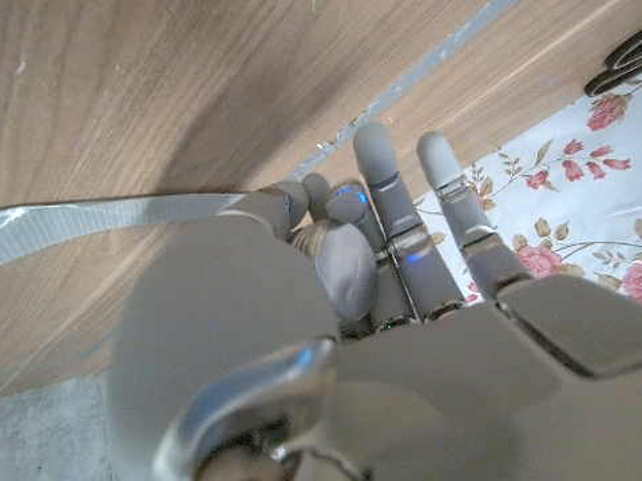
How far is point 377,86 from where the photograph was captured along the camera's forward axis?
22.2 cm

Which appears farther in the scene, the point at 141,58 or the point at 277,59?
the point at 277,59

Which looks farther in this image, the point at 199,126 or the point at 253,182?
the point at 253,182

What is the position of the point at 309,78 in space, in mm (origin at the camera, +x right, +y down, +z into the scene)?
(-6, -96, 195)

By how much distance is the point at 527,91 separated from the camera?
0.302 metres

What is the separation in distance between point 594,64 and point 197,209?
1.394ft

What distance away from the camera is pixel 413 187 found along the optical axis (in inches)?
16.72

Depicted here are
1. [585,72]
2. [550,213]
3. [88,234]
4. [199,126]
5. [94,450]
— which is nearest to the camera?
[199,126]

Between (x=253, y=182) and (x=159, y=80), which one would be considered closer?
(x=159, y=80)

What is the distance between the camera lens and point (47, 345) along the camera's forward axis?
0.481 m

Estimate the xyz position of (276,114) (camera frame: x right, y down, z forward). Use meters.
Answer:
(-0.030, -0.081, 0.213)

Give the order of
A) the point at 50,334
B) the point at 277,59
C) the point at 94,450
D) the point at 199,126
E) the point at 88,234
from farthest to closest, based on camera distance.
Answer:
1. the point at 94,450
2. the point at 50,334
3. the point at 88,234
4. the point at 199,126
5. the point at 277,59

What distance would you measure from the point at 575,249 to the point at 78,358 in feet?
2.833

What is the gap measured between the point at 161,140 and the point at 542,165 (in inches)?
17.17

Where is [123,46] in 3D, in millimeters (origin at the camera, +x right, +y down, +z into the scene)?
(-90, -82, 146)

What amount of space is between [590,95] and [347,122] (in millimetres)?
321

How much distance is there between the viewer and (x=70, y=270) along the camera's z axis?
11.98 inches

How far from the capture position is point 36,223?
22.3 cm

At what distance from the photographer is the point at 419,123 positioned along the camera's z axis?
284 millimetres

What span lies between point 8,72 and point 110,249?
184 millimetres

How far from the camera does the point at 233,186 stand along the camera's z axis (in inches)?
10.75

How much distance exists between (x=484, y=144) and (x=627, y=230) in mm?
184

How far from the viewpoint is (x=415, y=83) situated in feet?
0.767
